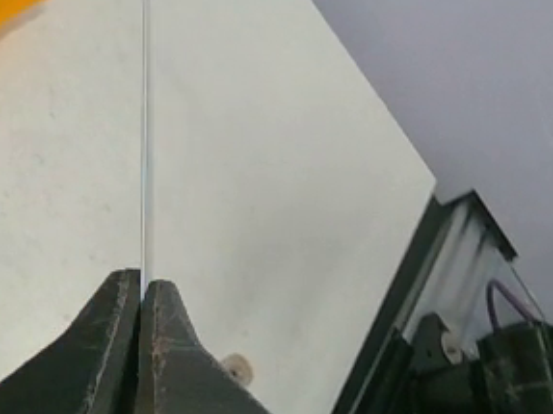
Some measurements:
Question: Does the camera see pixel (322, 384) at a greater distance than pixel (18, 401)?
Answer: yes

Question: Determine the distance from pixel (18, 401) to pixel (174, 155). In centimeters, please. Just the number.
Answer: 46.3

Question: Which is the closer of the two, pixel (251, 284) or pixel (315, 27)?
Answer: pixel (251, 284)

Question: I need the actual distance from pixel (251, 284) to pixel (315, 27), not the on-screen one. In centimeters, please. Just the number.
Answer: 32.0

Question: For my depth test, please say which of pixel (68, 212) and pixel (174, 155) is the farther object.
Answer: pixel (174, 155)

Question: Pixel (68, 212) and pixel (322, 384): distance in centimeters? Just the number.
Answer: 23.7

